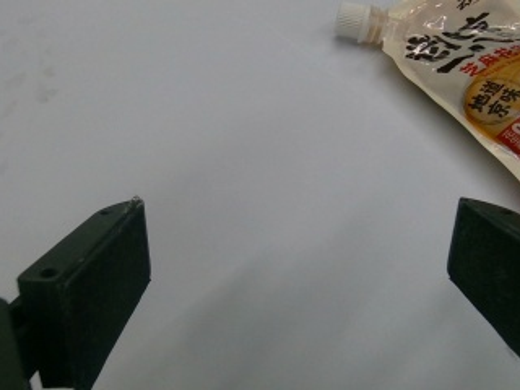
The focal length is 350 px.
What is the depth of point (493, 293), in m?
0.080
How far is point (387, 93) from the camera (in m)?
0.182
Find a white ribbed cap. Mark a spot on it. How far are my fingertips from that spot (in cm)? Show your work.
Where the fingertips would meet: pixel (290, 218), depth: about 11.4 cm
White ribbed cap: pixel (351, 28), depth: about 19.8 cm
Forward = object depth - fingertip depth = 19.8 - 11.4 = 8.4 cm
Right of the fingertips: about 4.2 cm
Down from the fingertips: about -10.1 cm
Total distance = sqrt(forward^2 + right^2 + down^2) = sqrt(8.4^2 + 4.2^2 + (-10.1)^2) = 13.8 cm
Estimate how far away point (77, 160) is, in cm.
17.9
